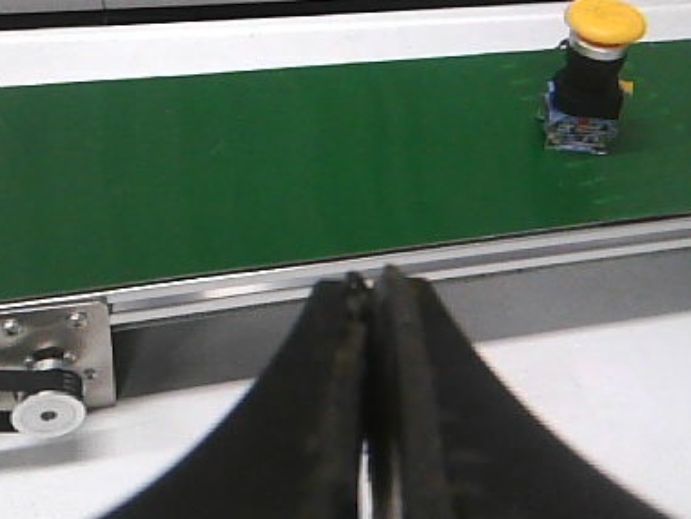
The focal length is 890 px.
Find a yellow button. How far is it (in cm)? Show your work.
Location: (599, 19)
Endpoints: (566, 20), (644, 20)
Apparent span = 644 - 566 = 78 px
True span: about 3.8 cm
Depth = focal length * true span / apparent span = 890 * 3.8 / 78 = 43.4 cm
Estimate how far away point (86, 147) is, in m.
0.430
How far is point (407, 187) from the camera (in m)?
0.425
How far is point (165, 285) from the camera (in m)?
0.366
